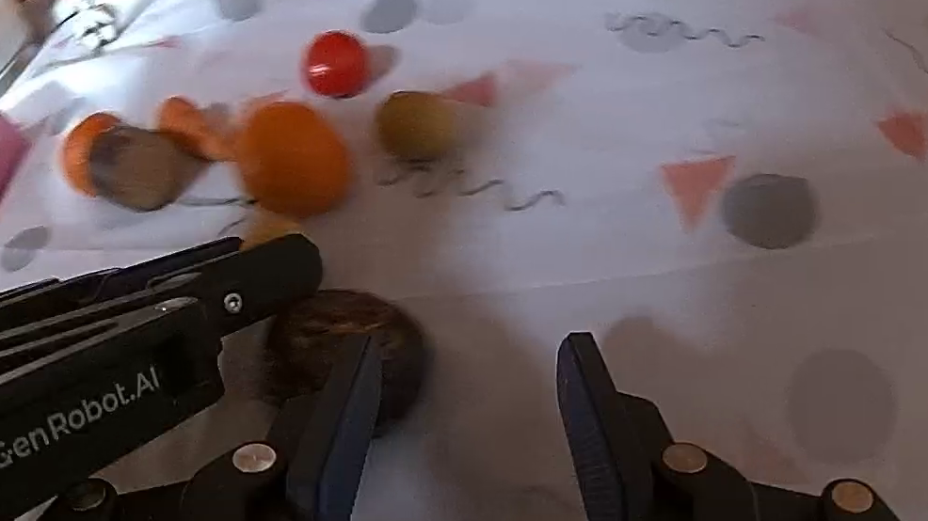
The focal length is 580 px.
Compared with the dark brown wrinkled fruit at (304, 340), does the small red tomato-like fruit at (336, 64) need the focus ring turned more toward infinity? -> yes
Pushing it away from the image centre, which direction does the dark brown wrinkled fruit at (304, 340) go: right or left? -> left
